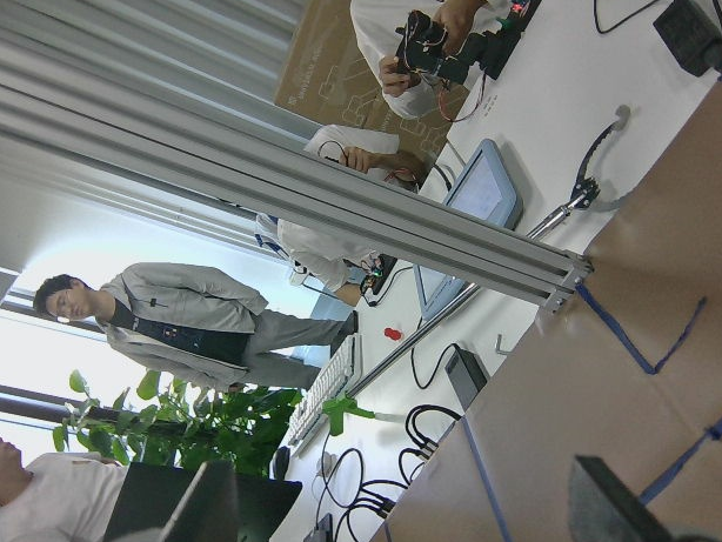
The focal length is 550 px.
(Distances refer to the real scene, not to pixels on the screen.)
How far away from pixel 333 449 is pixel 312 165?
946 mm

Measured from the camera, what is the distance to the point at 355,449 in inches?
46.04

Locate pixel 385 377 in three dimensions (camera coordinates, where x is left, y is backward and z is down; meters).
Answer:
(-0.051, -1.147, 0.225)

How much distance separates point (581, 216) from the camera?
0.734 metres

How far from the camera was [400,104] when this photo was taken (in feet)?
5.003

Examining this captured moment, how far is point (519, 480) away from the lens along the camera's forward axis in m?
0.591

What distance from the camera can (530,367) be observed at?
2.060 feet

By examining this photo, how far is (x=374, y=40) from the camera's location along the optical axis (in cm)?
146.8

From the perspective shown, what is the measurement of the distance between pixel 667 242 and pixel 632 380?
0.131 meters

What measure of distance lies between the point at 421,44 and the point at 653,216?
723 mm

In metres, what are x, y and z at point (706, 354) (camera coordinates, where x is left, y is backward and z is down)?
(-0.278, -0.440, 0.067)

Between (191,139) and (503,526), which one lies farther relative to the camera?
(503,526)

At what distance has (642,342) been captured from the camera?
1.636ft

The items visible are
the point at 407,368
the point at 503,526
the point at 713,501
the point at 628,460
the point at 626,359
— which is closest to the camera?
the point at 713,501

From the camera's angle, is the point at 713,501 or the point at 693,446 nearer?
the point at 713,501

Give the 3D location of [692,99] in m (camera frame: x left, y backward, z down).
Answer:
(-0.379, -0.626, -0.197)

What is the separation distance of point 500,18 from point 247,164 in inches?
33.79

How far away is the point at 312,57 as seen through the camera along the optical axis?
276.4 centimetres

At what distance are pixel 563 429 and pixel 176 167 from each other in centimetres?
44.8

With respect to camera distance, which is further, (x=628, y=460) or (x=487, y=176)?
(x=487, y=176)

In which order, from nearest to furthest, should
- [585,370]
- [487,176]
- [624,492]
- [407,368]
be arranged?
[624,492], [585,370], [487,176], [407,368]

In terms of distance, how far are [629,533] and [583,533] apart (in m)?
0.026

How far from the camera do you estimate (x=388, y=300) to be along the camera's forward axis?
1.245m
